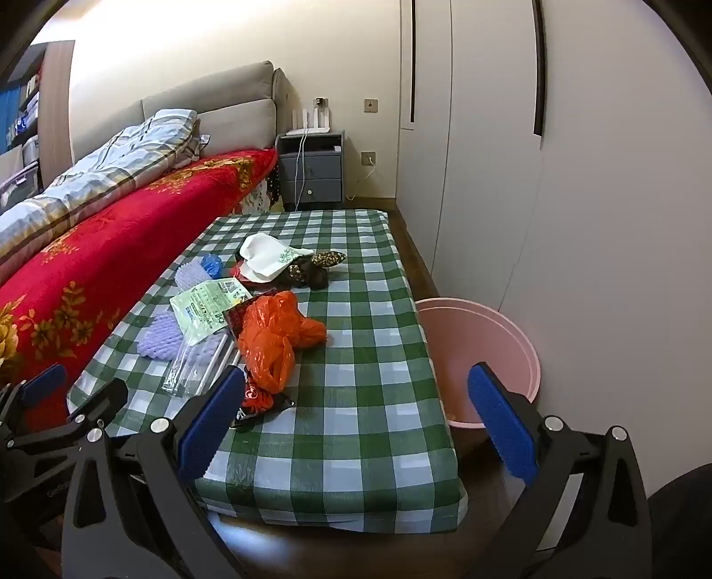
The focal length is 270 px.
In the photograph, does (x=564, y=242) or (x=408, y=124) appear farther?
(x=408, y=124)

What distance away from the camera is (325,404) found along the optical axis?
258 mm

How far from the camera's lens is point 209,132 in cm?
110.2

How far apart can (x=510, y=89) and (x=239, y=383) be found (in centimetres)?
56.9

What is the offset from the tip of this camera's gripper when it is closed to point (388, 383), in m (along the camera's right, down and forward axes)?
(0.035, 0.060, 0.150)

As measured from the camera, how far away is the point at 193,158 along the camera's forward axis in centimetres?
108.2

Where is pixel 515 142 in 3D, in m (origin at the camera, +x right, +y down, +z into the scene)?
(0.281, -0.262, 0.362)

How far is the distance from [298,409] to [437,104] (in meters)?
0.93

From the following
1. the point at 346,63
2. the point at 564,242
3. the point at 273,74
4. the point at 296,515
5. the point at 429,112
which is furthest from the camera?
the point at 346,63

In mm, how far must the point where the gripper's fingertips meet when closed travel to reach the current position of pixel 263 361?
127

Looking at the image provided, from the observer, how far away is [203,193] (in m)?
0.65

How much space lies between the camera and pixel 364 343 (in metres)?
0.33

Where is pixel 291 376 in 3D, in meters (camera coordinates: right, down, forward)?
(-0.070, 0.091, 0.284)

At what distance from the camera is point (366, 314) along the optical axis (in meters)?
0.38

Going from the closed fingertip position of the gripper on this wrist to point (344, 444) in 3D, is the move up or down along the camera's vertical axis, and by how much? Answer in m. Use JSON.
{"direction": "down", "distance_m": 0.101}

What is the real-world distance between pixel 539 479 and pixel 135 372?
0.41 metres

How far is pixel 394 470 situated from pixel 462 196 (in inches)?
25.34

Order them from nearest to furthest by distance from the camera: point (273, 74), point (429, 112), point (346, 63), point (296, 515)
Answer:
point (296, 515) → point (429, 112) → point (273, 74) → point (346, 63)

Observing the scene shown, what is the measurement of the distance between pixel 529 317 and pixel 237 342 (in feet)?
1.40

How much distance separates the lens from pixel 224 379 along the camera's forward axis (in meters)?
0.09

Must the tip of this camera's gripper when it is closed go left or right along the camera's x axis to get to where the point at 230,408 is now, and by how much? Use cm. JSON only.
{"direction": "left", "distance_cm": 4.7}

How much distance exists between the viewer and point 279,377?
0.23 m

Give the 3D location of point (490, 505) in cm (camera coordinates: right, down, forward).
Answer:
(26.5, 41.6, 36.1)

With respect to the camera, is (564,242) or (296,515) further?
(564,242)

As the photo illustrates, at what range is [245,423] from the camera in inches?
9.01

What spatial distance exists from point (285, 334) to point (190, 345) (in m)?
0.14

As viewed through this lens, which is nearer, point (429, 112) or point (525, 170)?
point (525, 170)
